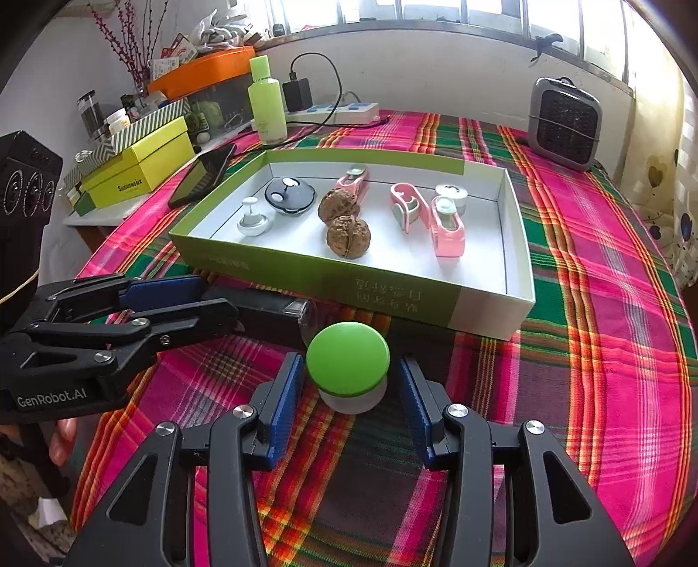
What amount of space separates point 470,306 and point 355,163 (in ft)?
0.584

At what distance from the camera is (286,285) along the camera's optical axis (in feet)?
0.532

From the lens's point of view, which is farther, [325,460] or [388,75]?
[388,75]

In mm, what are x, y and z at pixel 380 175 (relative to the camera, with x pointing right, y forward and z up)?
(31, 234, 109)

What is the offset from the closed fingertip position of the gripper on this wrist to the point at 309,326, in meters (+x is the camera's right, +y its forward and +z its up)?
(-0.020, 0.006, 0.020)

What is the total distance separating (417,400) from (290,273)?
0.098 meters

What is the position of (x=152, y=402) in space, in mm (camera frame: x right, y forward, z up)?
(-122, 125, -69)

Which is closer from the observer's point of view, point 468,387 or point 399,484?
point 399,484

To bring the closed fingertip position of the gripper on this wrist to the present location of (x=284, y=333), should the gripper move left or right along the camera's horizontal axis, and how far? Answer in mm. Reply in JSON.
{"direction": "left", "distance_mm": 32}

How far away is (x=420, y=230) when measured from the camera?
0.624 feet

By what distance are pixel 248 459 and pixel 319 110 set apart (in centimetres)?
51.4

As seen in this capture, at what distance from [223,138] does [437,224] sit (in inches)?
22.42

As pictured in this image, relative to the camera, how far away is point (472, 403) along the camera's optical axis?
111mm

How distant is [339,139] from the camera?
0.334 meters

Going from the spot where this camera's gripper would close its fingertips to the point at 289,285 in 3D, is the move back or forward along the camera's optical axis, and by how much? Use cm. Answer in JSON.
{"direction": "forward", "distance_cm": 3.2}

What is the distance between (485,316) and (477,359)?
24mm

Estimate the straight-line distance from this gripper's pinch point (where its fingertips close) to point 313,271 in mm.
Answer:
52

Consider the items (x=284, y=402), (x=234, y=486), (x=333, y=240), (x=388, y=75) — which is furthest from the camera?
(x=388, y=75)

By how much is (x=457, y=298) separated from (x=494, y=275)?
0.062 metres

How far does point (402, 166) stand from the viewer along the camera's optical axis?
0.219 m

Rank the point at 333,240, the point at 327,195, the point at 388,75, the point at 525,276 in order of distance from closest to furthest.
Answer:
1. the point at 525,276
2. the point at 333,240
3. the point at 327,195
4. the point at 388,75

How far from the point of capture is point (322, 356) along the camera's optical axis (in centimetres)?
10.6

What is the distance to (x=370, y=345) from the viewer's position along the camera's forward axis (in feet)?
0.352

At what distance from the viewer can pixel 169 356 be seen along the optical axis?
0.146m

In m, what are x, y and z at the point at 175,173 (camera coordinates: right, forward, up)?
(-0.322, 0.393, 0.224)

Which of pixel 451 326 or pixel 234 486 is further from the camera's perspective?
pixel 451 326

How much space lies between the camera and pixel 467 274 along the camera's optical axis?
159 millimetres
